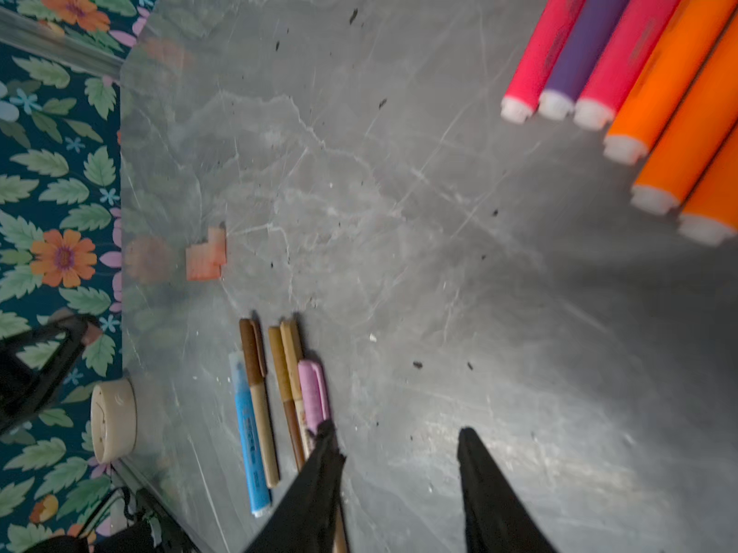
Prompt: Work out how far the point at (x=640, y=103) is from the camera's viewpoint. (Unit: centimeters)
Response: 10.3 cm

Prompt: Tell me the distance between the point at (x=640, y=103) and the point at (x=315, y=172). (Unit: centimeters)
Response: 20.0 cm

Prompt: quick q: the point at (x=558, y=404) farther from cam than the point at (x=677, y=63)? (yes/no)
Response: Yes

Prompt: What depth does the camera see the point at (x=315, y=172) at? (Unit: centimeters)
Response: 24.7 cm

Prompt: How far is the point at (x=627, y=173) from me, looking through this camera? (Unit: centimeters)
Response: 11.7 cm

